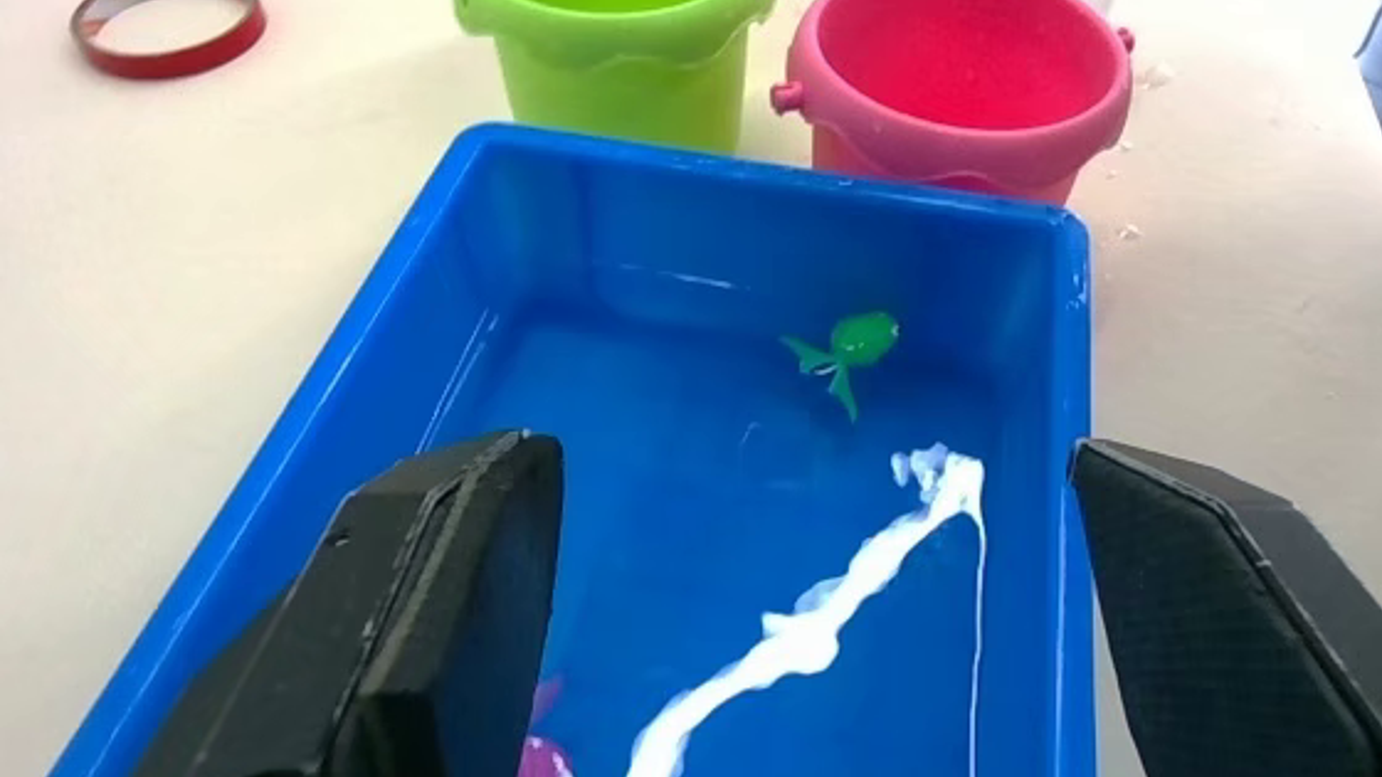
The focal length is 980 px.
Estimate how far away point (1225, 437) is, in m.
0.33
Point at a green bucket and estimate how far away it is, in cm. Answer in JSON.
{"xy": [618, 40], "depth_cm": 30.3}
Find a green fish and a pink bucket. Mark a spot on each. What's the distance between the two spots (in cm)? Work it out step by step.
Green fish: at (864, 336), depth ~ 30.2 cm
Pink bucket: at (946, 72), depth ~ 35.5 cm
Difference in the image plane ~ 10.7 cm
Depth difference = 35.5 - 30.2 = 5.3 cm
Distance = sqrt(difference in the image plane**2 + depth difference**2) = sqrt(10.7**2 + 5.3**2) = 11.9 cm
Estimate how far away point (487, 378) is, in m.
0.30
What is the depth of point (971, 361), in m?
0.31
